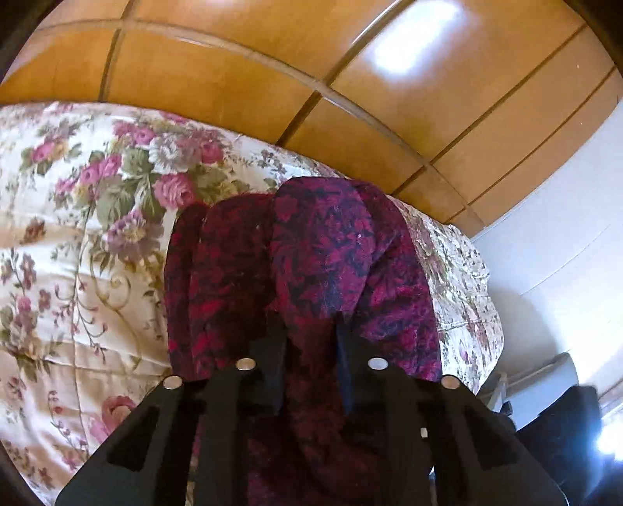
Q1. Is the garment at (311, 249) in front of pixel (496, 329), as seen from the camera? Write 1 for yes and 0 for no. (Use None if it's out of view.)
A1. 1

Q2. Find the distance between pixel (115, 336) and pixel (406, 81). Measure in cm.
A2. 59.1 centimeters.

